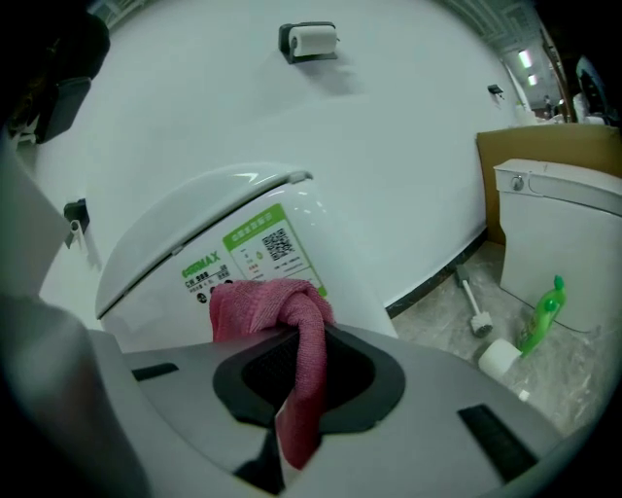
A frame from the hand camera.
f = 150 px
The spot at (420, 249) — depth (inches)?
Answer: It's roughly 18.9 inches from the lens.
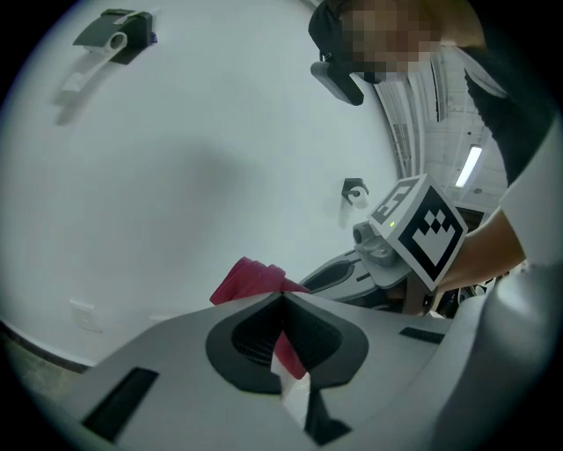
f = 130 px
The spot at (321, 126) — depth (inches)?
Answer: It's roughly 19.5 inches from the lens.
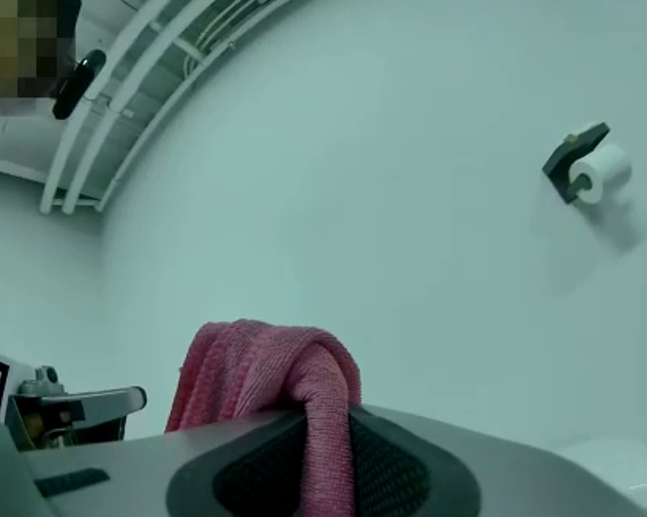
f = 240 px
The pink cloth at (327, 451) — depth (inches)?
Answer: It's roughly 3.2 inches from the lens.
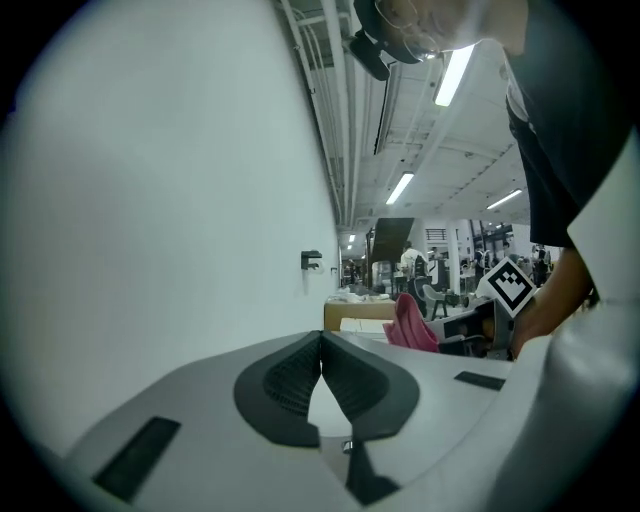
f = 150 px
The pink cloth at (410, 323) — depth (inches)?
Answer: It's roughly 6.3 inches from the lens.
